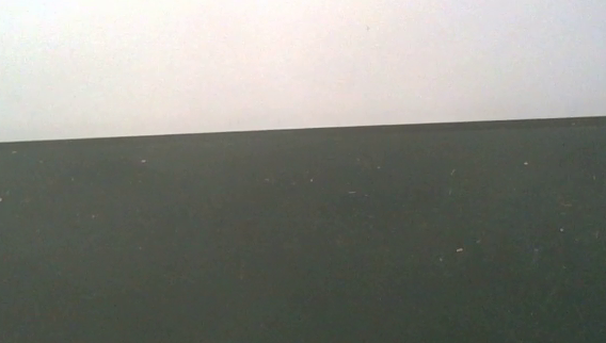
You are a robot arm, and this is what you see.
larger camera distance pixel (318, 35) or pixel (551, 309)	pixel (318, 35)
estimated depth of pixel (308, 160)	51.4 cm
shallower of pixel (499, 295) and pixel (372, 51)	pixel (499, 295)
depth to pixel (490, 9)	46.3 cm
point-to-point distance pixel (318, 35)–pixel (17, 168)	40.4 cm
Euclidean pixel (308, 160)–pixel (499, 295)	24.0 cm
estimated depth of pixel (17, 168)	56.6 cm
pixel (372, 51)–pixel (551, 309) distance	30.1 cm
